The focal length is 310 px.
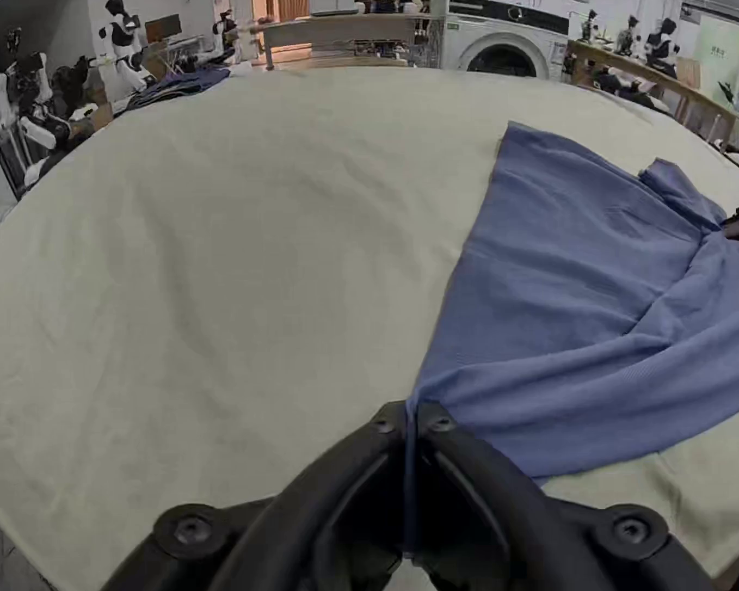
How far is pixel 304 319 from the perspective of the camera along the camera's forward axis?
185 mm

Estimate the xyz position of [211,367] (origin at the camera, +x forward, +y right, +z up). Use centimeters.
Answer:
(16.6, -9.2, -4.3)

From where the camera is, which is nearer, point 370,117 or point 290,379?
point 290,379

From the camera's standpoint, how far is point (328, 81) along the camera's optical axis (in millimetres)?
597

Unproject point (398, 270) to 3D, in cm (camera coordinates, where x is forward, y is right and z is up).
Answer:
(20.7, 1.9, 1.7)

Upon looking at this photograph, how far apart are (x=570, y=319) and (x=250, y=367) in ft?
0.632

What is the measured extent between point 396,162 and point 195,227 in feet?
0.688

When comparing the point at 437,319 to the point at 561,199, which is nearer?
the point at 437,319

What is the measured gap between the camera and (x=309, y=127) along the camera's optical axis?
38.0cm

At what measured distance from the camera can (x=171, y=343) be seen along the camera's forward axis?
175mm

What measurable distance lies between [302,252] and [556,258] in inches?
7.24

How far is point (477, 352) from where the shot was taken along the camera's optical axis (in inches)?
6.43

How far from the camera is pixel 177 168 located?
32.5 centimetres

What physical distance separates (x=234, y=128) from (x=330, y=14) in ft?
3.876

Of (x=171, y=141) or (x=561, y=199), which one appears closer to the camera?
(x=561, y=199)

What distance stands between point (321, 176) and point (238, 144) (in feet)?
0.542

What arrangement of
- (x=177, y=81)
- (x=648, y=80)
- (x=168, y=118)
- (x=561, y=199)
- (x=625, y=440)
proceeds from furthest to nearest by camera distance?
(x=648, y=80)
(x=177, y=81)
(x=168, y=118)
(x=561, y=199)
(x=625, y=440)

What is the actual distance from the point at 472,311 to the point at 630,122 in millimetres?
784

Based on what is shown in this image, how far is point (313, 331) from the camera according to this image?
18.0 cm

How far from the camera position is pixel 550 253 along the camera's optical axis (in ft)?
0.644

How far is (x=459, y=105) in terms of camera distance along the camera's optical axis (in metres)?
0.455

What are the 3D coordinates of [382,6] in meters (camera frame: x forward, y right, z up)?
(1.718, 0.024, 2.250)

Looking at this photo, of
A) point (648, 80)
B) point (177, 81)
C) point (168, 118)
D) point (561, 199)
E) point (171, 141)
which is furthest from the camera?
point (648, 80)
